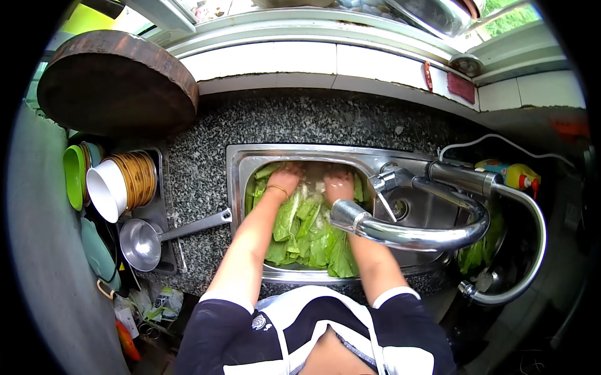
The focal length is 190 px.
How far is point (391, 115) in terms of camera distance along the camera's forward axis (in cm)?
40.2

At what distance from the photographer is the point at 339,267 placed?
495 mm

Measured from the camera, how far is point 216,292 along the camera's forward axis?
0.248 metres

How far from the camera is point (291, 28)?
230 mm

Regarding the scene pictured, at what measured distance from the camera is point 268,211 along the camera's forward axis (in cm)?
43.9

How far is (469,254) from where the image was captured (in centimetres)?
39.5

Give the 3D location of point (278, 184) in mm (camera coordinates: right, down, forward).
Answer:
(-69, -28, 516)

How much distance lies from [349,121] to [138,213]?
70.1cm

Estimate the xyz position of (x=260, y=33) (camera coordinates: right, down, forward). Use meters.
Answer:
(-0.074, -0.271, 0.233)

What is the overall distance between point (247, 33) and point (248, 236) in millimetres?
370

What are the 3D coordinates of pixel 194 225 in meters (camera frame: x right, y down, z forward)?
(-0.270, 0.075, 0.416)

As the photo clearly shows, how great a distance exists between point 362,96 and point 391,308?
1.342ft

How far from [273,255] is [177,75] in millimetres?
477

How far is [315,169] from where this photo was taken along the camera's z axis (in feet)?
1.839

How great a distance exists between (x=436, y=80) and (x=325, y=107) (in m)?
0.250

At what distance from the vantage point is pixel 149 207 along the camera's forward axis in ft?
1.562

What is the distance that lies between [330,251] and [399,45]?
0.524 metres

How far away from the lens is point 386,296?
0.279 meters
